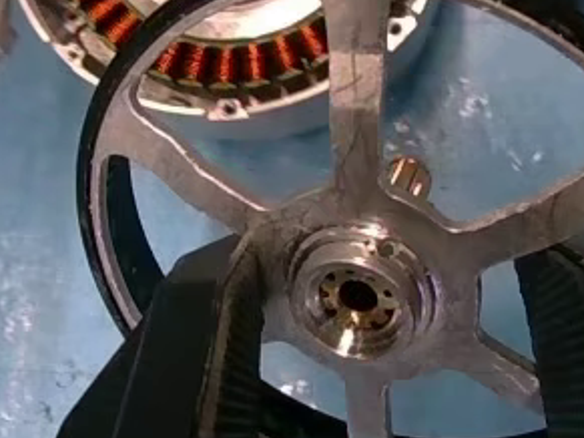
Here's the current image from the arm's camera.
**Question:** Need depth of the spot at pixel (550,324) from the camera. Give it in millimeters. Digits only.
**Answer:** 91

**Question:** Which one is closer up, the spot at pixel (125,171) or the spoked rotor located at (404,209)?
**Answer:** spoked rotor located at (404,209)

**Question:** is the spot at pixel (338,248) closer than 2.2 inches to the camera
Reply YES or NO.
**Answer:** NO

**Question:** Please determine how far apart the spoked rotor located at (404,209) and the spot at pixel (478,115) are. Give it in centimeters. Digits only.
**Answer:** 8.9

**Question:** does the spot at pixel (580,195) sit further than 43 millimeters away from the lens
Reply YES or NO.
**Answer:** YES

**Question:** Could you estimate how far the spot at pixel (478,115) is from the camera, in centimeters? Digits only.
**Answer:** 17.6

